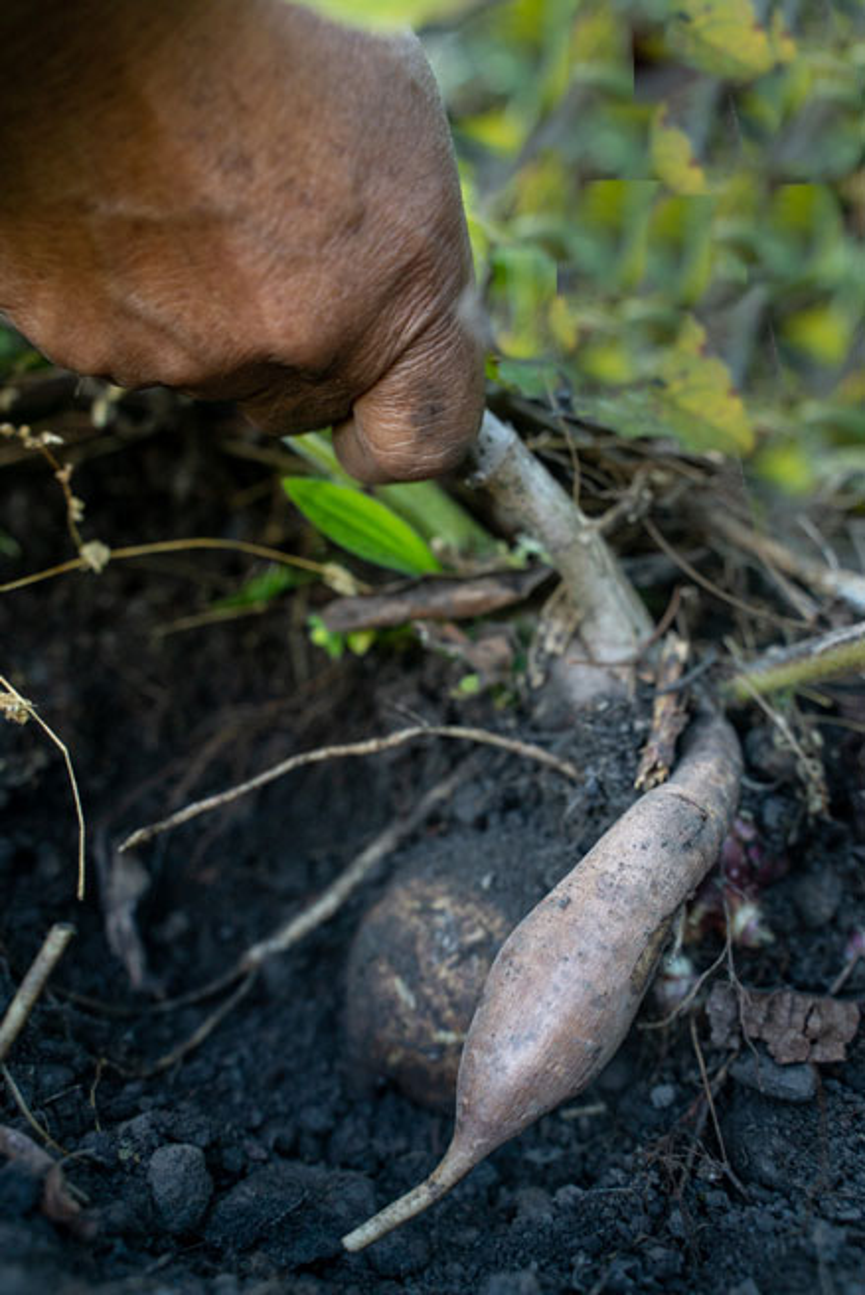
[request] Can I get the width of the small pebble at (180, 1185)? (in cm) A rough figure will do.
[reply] Approximately 2 cm.
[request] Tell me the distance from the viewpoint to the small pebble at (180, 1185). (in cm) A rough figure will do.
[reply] Roughly 36 cm.
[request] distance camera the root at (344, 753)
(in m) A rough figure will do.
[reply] I'd estimate 0.46 m.
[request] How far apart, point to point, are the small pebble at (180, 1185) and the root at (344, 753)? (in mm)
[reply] It's about 157 mm.
